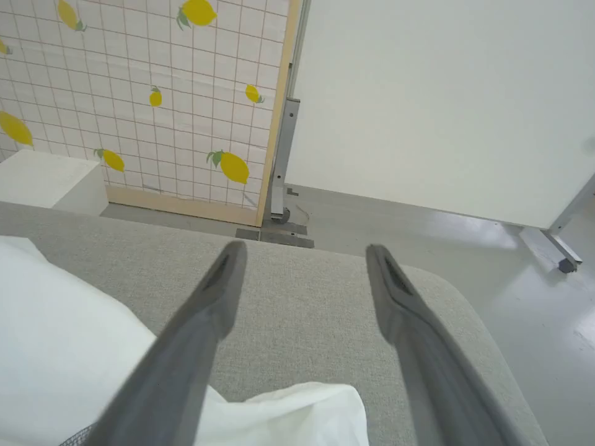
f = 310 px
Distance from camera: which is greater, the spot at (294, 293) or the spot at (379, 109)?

the spot at (379, 109)

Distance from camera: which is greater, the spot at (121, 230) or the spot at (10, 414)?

the spot at (121, 230)

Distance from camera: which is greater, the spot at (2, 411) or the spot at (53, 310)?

the spot at (53, 310)

